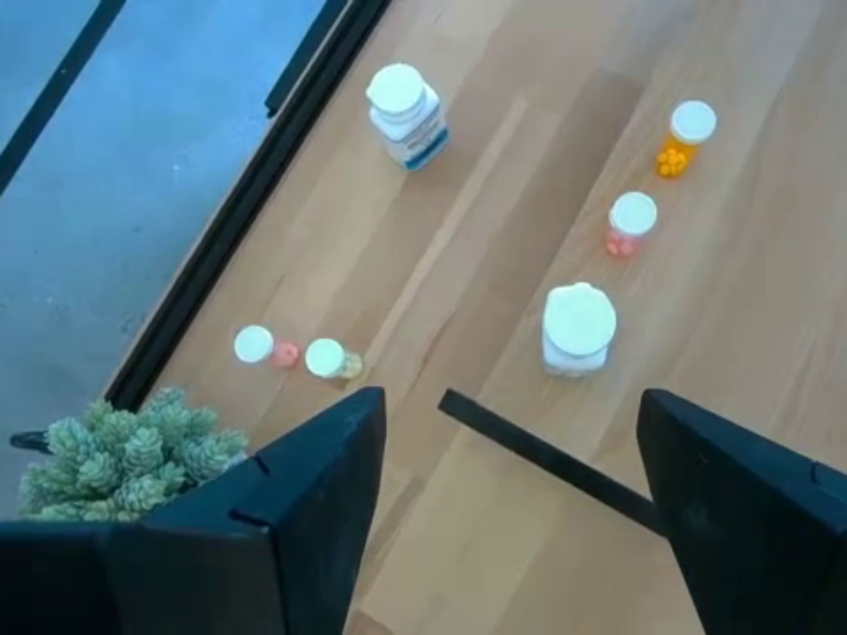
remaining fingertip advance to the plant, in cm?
19.0 centimeters
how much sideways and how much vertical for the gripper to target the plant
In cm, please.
20.5 centimeters left, 13.3 centimeters down
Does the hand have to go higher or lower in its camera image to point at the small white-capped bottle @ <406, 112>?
up
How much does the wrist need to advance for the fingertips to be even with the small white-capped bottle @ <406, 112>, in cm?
33.9 centimeters
